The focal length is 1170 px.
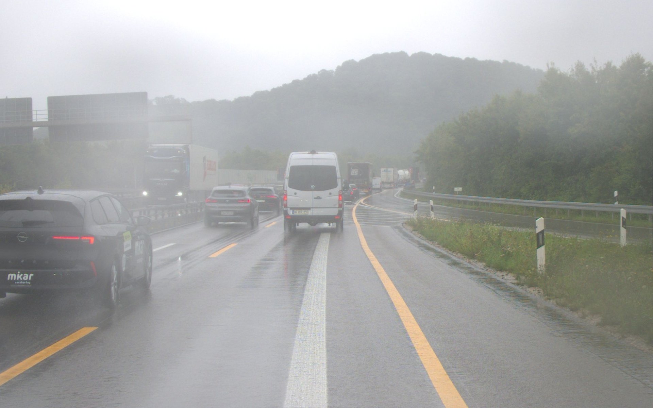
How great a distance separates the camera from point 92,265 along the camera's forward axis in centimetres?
1277

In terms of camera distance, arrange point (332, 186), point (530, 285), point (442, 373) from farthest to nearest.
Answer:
1. point (332, 186)
2. point (530, 285)
3. point (442, 373)

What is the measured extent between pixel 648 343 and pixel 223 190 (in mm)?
31179

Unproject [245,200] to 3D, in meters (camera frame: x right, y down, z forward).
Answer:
(-2.82, 0.03, 41.85)

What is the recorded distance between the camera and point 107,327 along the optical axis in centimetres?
1260

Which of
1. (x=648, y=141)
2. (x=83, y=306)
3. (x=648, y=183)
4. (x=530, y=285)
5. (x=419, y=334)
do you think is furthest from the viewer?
(x=648, y=141)

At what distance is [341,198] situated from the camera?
37.3 metres

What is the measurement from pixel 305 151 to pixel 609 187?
24217mm

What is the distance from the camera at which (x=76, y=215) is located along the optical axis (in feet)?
41.8

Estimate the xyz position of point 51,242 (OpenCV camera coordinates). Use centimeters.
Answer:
(-297, 46, 1266)

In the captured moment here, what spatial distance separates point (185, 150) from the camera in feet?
232

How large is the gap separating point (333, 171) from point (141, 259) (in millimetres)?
24543

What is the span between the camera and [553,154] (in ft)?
241

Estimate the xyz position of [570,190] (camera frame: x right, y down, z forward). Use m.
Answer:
(14.08, -0.51, 66.74)

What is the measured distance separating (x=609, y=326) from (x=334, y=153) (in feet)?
81.7

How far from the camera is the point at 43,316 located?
12625mm

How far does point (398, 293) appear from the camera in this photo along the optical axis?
16341mm

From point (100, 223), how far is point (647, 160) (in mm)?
44975

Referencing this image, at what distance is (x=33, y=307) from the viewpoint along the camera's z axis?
41.3 feet

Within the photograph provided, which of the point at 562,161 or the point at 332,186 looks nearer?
the point at 332,186

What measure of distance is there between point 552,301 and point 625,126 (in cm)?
4333

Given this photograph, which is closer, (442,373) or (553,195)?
(442,373)

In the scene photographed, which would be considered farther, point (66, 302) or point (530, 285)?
point (530, 285)
